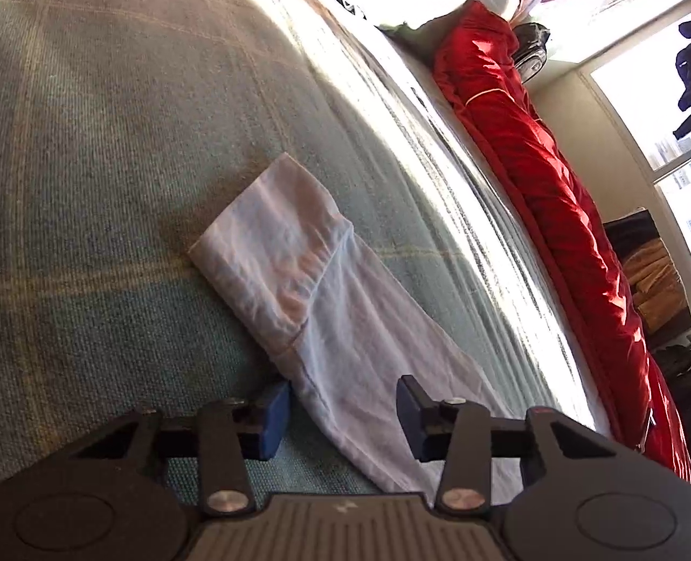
- which of pixel 187,493 and pixel 566,282 does the camera see from farther away
Reply in plain English.
- Pixel 566,282, I'd say.
- How much distance separates the camera from pixel 405,400? Reply in plain English.
- That's 12.5 centimeters.
- Find the depth of pixel 109,437. Reply in plain English.
- Estimated at 7.4 centimeters.
